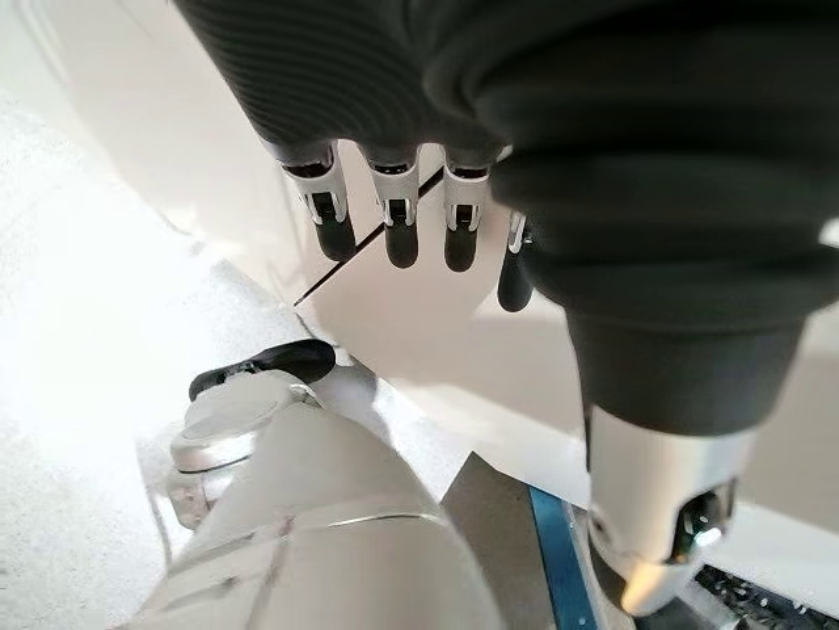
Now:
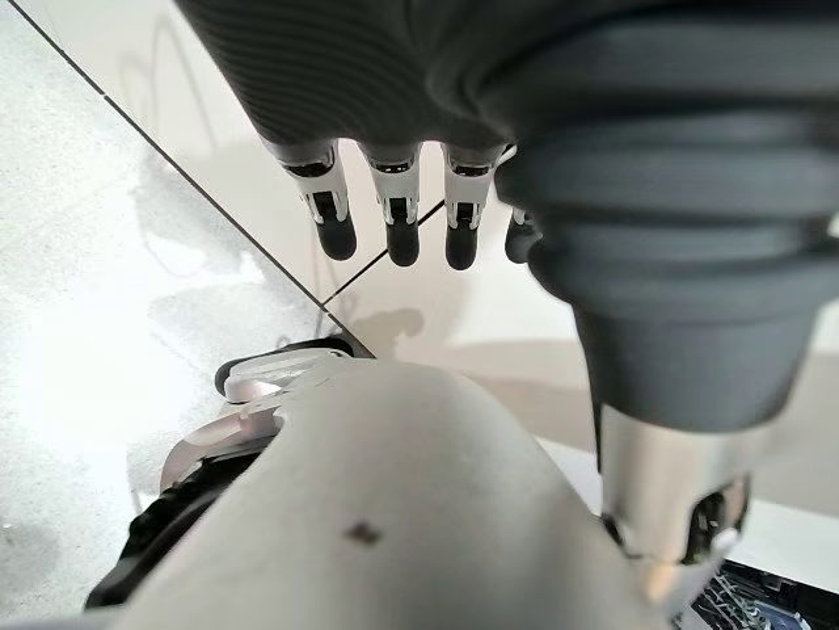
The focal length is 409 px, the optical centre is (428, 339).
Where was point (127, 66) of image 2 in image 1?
[23, 74]
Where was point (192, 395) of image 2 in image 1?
[166, 412]
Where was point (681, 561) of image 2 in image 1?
on the gripper
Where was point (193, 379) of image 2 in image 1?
[165, 396]
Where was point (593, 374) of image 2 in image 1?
on the gripper
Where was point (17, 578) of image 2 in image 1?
[18, 604]
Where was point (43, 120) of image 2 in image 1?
out of view
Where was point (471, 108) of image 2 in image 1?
on the gripper
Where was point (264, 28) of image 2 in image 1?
on the gripper
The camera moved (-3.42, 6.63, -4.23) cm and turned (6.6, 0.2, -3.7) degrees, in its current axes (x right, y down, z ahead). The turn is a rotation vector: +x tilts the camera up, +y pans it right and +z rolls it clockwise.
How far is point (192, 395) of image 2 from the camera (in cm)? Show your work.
Same point in image 1: (166, 412)
Lens distortion: small
Corrected for the turn = (166, 412) rotated by (-6.6, -0.2, 3.7) degrees = (151, 444)
Disparity in y = 444 - 395 = 49 px
Pixels from centre = 444 - 339 = 105 px
Depth = (focal length * move down - pixels from centre * move ahead) / disparity = (409 * 6.63 - 105 * (-4.23)) / 49 = (2711.67 - (-444.15)) / 49 = 3155.82 / 49 = 64.4 cm
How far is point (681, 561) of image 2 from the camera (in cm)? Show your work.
Same point in image 1: it moves with the camera, so can't triangulate
Depth ≈ 9.0 cm
